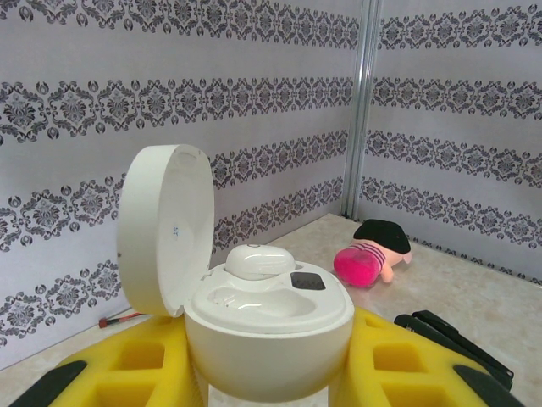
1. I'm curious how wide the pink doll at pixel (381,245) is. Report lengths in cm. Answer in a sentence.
To fit around the pink doll at pixel (381,245), the fingers should spread 11 cm.
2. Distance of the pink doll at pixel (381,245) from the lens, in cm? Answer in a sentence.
The pink doll at pixel (381,245) has a depth from the camera of 67 cm.
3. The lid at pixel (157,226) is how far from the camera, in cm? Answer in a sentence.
Relative to the camera, the lid at pixel (157,226) sits at a depth of 6 cm.
